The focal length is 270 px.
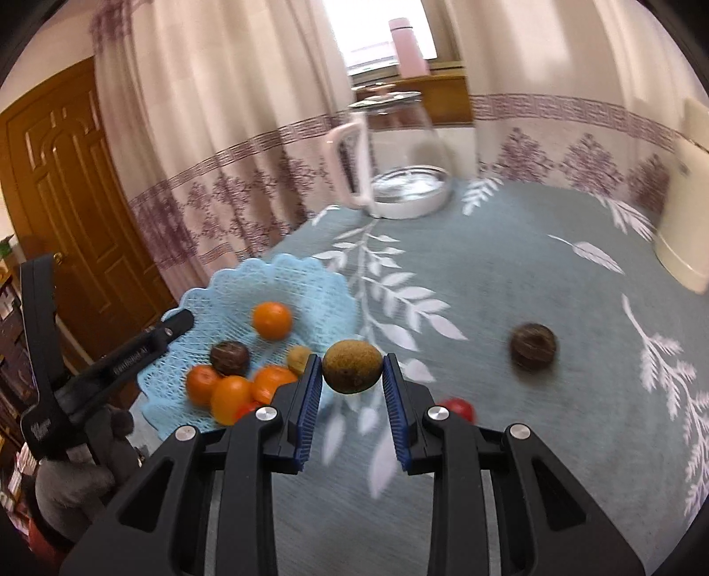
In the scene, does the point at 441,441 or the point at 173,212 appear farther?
the point at 173,212

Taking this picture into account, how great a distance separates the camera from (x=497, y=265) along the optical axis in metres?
0.27

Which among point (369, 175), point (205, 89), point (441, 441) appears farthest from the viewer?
point (205, 89)

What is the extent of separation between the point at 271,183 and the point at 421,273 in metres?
0.58

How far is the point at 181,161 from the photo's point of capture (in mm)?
904

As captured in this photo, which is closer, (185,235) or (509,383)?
(509,383)

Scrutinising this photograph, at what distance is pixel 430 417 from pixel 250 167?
0.85 metres

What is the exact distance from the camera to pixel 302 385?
9.5cm

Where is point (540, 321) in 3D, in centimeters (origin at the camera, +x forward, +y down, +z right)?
(20.2, 2.6, 16.9)

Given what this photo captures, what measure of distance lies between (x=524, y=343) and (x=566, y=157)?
449 millimetres

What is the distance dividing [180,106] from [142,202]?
654 millimetres

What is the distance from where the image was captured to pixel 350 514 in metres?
0.13

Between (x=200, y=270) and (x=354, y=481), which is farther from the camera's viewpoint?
(x=200, y=270)

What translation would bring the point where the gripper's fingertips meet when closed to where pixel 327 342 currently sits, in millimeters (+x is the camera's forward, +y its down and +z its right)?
(110, 8, -23)

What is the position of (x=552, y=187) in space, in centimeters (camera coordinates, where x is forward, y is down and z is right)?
(36.6, -18.8, 36.0)

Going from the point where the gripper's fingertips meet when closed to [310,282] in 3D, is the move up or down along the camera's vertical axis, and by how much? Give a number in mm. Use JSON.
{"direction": "up", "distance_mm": 46}

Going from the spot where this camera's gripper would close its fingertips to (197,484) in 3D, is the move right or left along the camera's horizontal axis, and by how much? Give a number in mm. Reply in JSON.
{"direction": "left", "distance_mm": 41}

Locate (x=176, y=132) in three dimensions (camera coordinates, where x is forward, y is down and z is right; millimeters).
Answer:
(816, -668, -733)

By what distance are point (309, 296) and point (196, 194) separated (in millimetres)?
1080

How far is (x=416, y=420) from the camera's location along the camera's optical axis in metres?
0.07

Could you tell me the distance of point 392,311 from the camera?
0.26 meters

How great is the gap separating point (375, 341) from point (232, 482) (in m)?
0.20

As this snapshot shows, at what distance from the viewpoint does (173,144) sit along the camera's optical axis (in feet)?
2.78

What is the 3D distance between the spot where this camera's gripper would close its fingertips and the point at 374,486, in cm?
9.3

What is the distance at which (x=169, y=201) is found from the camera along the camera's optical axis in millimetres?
1114

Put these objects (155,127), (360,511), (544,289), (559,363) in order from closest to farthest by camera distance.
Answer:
(360,511), (559,363), (544,289), (155,127)

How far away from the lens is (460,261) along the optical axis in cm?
29.0
